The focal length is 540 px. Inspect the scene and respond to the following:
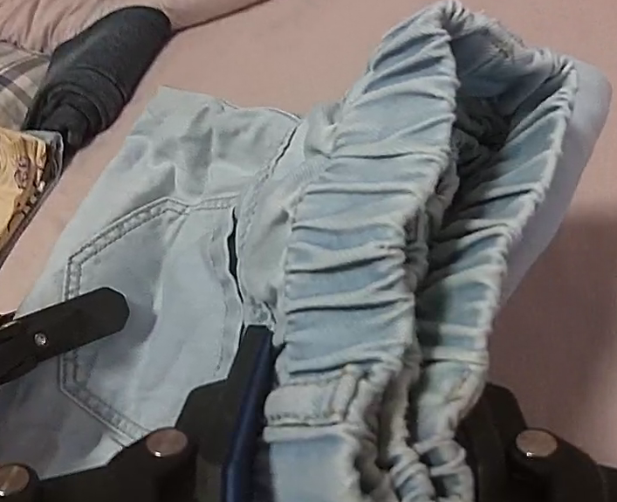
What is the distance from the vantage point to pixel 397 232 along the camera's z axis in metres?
0.093

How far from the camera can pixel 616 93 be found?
240 millimetres

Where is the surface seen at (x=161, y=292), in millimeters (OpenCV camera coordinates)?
(-62, 18, 220)

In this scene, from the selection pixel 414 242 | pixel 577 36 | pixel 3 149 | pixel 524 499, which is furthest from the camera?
pixel 3 149

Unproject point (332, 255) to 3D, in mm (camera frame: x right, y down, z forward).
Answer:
(4, 1, 97)

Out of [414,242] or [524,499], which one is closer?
[524,499]

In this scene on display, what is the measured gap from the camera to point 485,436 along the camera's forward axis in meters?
0.086

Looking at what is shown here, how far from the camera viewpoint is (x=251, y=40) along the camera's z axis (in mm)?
538

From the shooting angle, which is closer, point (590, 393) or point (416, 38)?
point (416, 38)

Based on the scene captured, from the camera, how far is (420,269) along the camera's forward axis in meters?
0.099

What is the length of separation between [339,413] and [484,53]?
80mm

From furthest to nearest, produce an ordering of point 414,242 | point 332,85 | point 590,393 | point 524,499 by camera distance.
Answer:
point 332,85, point 590,393, point 414,242, point 524,499

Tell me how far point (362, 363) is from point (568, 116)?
0.233 ft

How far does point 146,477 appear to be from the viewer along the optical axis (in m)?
0.076

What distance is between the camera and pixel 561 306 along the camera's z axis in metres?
0.195

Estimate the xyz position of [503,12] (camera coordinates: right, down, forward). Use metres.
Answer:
(0.139, -0.171, 0.339)

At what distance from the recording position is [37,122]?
61.8cm

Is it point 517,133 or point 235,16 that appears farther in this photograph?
point 235,16

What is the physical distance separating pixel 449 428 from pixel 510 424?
0.011 m

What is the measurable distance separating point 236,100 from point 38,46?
2.061 feet

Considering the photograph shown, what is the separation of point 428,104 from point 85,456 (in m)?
0.184

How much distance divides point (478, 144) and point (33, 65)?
2.990 ft

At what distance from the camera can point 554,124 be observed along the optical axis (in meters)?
0.106
